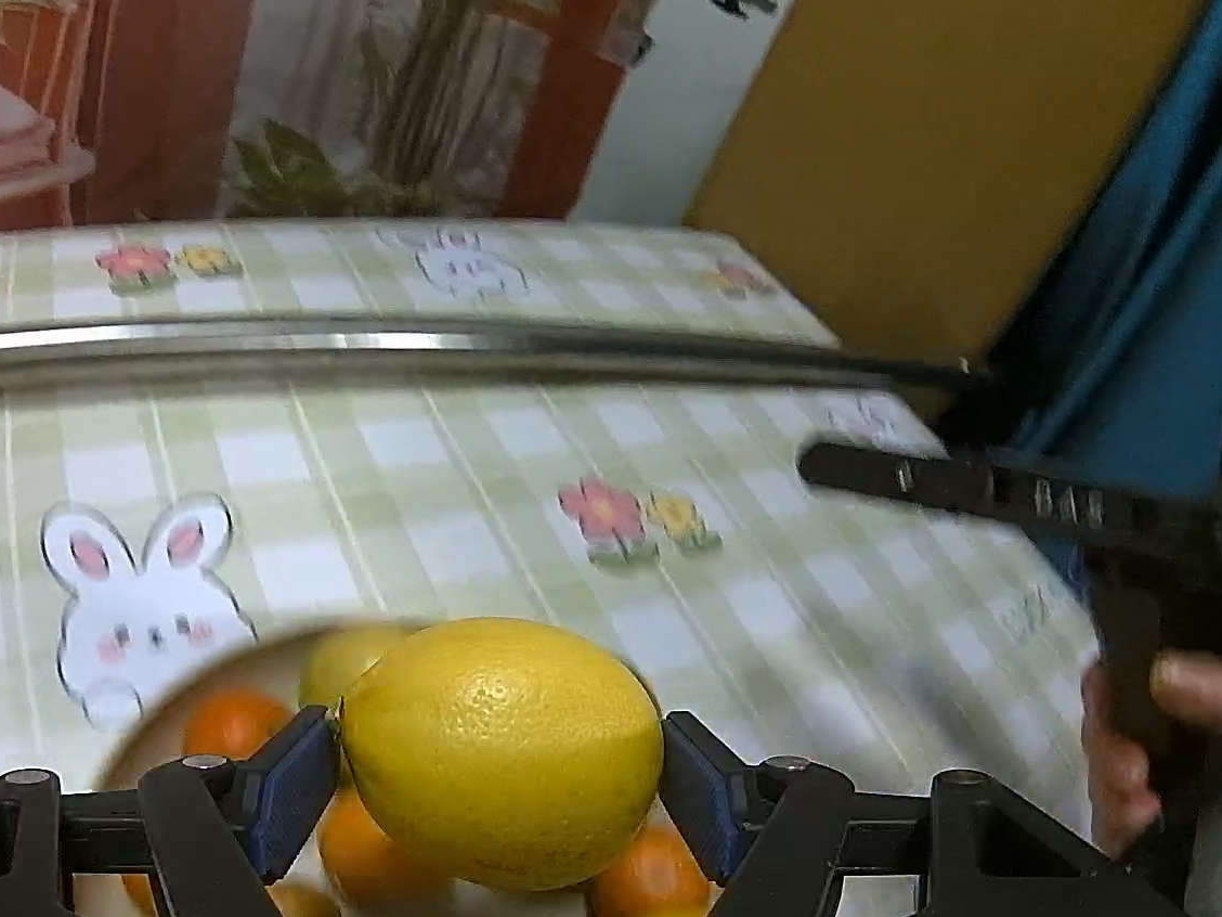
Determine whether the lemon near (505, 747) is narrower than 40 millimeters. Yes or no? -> No.
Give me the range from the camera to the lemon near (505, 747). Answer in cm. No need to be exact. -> 12
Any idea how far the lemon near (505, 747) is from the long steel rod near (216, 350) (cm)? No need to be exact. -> 26
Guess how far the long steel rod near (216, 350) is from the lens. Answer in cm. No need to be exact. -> 33
